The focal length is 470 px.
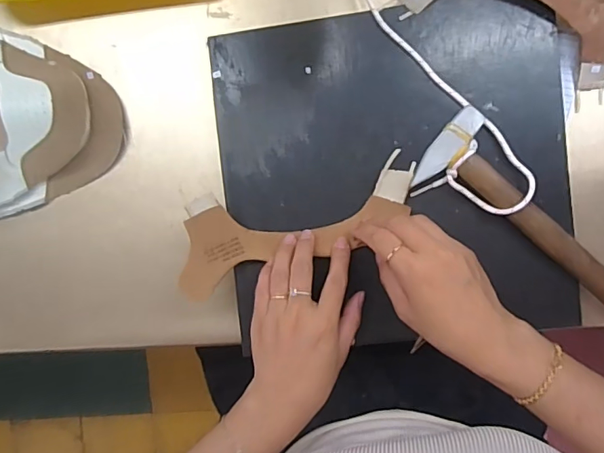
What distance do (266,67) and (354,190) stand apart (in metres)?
0.139

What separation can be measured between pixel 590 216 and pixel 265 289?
303 millimetres

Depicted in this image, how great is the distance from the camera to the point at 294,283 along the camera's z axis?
1.270 ft

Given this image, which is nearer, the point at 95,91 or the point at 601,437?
the point at 601,437

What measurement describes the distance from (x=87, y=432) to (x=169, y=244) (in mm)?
1045

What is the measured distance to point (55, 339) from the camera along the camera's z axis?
493 mm

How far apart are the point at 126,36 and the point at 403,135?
28.6 cm

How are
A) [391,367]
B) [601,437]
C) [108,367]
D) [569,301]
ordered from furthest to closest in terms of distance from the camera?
1. [108,367]
2. [391,367]
3. [569,301]
4. [601,437]

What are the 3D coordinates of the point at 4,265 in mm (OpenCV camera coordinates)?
(-310, 41, 491)

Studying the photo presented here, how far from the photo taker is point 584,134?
427mm

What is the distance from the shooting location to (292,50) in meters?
0.427

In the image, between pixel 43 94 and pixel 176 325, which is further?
pixel 176 325

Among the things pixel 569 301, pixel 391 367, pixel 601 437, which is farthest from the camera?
pixel 391 367

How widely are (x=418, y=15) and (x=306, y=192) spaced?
184mm

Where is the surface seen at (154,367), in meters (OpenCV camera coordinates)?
(-0.389, 0.372, 1.238)

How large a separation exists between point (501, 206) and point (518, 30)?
153 millimetres

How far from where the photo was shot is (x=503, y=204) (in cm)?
40.0

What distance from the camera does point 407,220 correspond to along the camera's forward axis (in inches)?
14.91

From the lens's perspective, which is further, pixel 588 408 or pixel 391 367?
pixel 391 367

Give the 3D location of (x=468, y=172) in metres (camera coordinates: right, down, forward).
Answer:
(0.144, -0.047, 0.407)

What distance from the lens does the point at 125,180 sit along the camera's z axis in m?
0.471

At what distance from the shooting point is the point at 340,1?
441 mm

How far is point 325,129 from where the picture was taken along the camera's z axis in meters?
0.426
